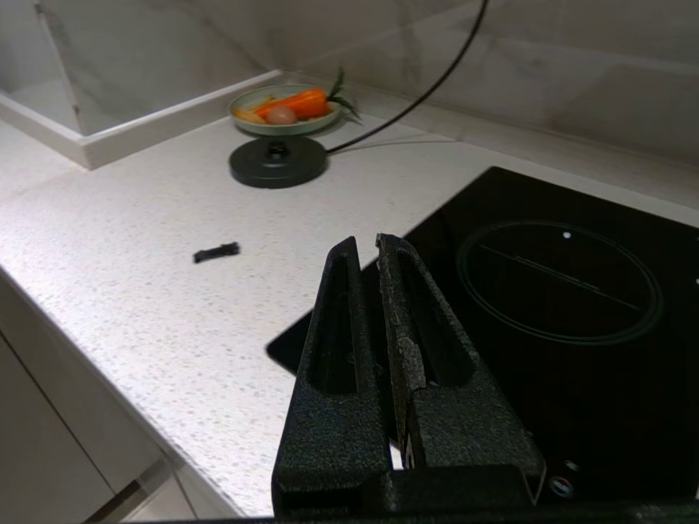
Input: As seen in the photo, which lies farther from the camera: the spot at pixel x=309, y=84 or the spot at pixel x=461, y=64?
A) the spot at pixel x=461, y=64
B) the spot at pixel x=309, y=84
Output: B)
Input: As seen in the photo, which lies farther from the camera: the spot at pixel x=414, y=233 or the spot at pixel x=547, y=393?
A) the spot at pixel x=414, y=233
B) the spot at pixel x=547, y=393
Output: A)
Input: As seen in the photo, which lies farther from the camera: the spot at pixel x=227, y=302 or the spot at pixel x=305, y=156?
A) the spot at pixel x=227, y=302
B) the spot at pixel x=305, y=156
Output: B)
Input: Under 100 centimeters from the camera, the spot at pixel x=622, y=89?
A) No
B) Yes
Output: B)
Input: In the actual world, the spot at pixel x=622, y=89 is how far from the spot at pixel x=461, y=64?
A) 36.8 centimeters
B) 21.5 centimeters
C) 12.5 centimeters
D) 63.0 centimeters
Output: B)
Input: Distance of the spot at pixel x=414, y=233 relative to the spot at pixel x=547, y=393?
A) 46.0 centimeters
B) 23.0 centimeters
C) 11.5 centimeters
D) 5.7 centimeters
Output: B)
